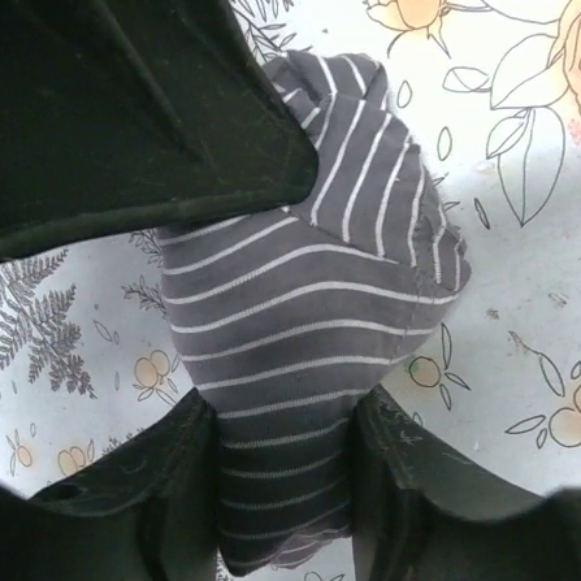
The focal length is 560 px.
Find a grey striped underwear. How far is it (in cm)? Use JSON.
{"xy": [311, 289], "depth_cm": 11.0}
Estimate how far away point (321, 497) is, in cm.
11.8
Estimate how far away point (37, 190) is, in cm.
7.1
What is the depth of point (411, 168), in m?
0.126
